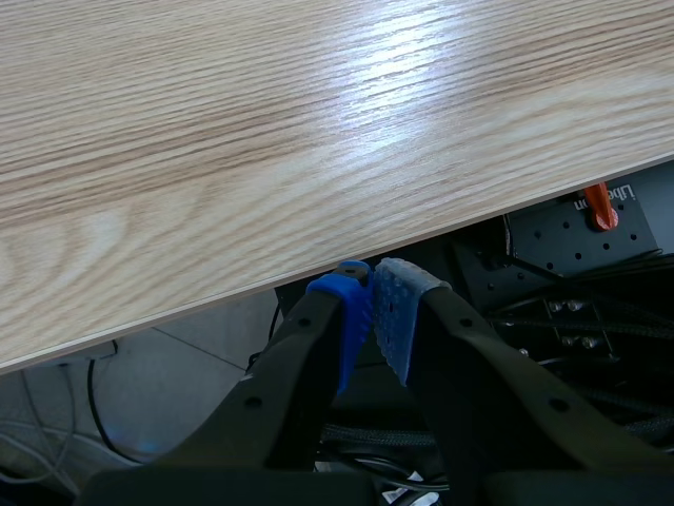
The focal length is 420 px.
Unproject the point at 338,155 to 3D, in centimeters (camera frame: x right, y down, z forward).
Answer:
(-0.1, -3.4, 13.2)

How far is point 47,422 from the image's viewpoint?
2.541ft

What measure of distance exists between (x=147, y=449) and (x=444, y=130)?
33.99 inches

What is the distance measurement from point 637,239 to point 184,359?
75.7cm

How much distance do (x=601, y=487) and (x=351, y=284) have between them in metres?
0.07

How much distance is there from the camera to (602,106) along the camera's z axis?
145 millimetres

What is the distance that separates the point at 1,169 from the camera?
0.12m

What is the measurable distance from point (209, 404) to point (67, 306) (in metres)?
0.76

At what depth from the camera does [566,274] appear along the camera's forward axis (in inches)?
14.34

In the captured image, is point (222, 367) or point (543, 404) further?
point (222, 367)

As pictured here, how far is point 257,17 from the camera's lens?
136 millimetres

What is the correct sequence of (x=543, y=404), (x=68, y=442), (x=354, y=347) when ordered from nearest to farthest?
(x=543, y=404), (x=354, y=347), (x=68, y=442)

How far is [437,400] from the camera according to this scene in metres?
0.10

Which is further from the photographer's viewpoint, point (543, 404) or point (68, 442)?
point (68, 442)

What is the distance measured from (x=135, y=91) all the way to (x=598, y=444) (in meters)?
0.14

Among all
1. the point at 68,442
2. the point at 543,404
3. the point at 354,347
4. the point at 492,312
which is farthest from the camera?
the point at 68,442

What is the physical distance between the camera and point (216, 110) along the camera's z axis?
0.425 ft

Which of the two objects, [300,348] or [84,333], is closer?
[300,348]

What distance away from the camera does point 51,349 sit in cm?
11.4

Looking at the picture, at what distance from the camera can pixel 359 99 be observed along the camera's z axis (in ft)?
0.44

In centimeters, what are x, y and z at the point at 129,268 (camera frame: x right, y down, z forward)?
(-6.1, 0.2, 12.0)

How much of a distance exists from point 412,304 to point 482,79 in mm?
87

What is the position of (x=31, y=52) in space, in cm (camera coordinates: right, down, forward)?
(-9.5, -6.4, 12.6)
